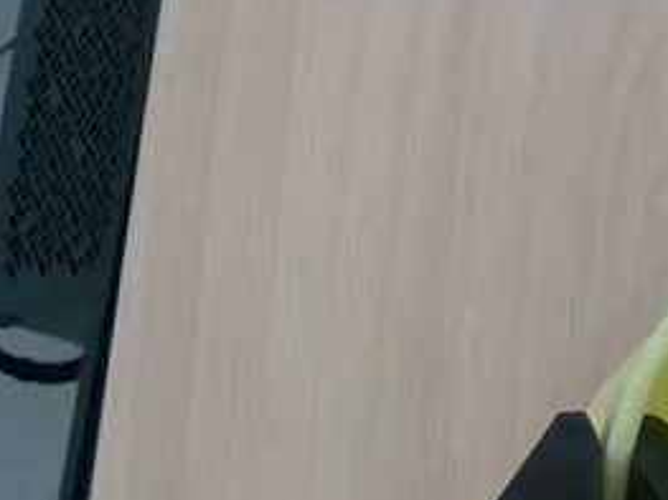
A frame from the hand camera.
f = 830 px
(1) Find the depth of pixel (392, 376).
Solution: Approx. 20.9 cm
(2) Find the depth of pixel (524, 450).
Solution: Approx. 19.1 cm
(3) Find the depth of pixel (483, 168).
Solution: Approx. 21.7 cm
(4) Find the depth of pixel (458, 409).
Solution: Approx. 20.0 cm
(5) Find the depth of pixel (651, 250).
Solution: Approx. 19.4 cm
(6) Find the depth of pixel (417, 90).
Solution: Approx. 23.1 cm
